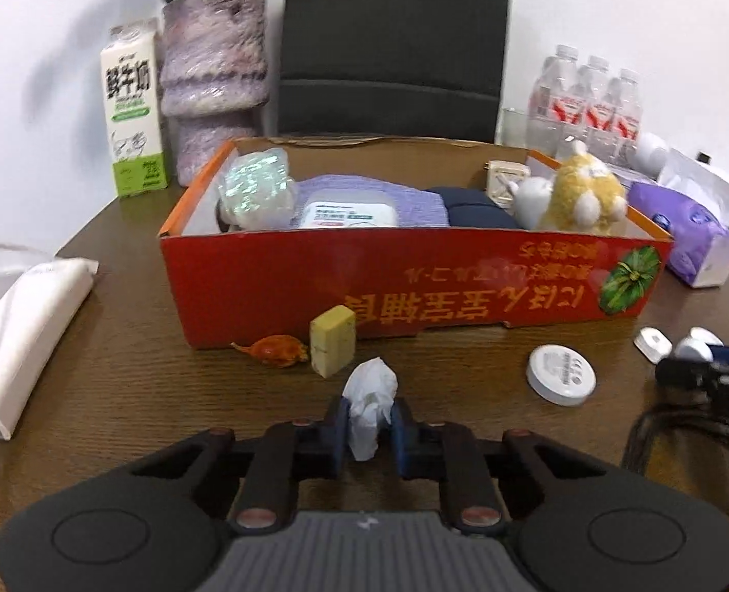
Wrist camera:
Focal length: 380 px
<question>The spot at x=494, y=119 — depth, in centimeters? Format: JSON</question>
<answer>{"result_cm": 39.1}</answer>
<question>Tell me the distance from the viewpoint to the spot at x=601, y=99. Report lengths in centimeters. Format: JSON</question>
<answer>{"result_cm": 44.5}</answer>
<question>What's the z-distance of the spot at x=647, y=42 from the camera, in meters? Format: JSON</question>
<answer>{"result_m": 0.403}</answer>
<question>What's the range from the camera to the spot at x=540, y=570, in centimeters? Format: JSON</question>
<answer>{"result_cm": 4.1}</answer>
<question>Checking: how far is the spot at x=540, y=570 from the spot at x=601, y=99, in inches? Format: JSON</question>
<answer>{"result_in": 24.6}</answer>
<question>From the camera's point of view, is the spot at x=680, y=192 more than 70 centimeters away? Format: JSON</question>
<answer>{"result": false}</answer>
